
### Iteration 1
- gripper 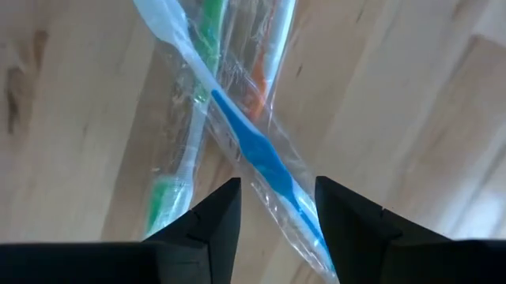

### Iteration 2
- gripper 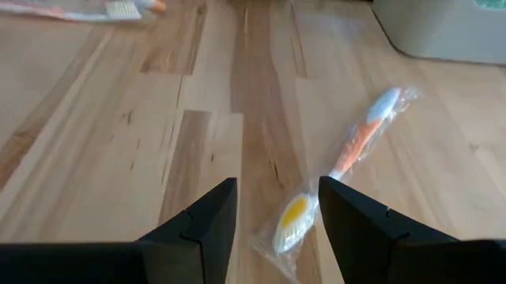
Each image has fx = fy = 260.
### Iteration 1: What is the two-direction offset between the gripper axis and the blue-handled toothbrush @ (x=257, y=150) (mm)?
11 mm to the left; 11 mm up

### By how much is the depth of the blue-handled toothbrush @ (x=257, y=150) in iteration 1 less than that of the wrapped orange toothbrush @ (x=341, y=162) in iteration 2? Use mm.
59 mm

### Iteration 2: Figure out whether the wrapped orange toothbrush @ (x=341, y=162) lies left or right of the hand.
Right

